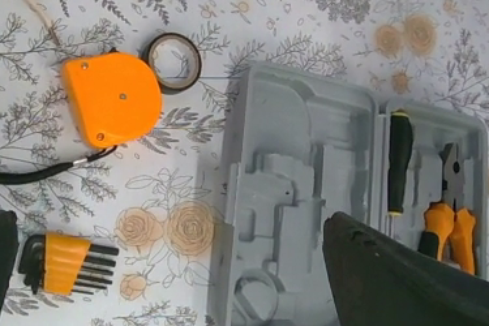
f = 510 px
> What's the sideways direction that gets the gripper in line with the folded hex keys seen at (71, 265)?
Left.
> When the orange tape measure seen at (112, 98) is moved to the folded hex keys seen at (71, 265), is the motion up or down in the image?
Down.
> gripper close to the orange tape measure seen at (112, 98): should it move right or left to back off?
Right.
